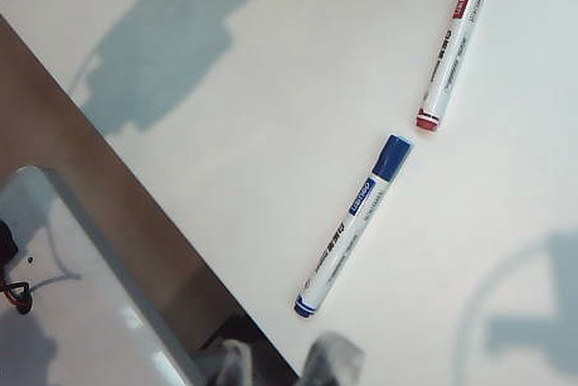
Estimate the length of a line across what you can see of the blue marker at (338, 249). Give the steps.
Real size ~ 14.5 cm
Endpoints: (301, 315), (402, 139)
Apparent size = sqrt((402 - 301)**2 + (315 - 139)**2) = 203 px
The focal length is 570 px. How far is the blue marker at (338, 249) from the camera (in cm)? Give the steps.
Distance = focal length * real size / apparent size = 570 * 14.5 / 203 = 40.7 cm
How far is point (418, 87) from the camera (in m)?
0.42
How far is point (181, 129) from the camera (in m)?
0.48
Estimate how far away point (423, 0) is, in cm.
43.1
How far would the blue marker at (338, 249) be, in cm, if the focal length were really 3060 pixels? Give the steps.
Distance = focal length * real size / apparent size = 3060 * 14.5 / 203 = 218.6 cm
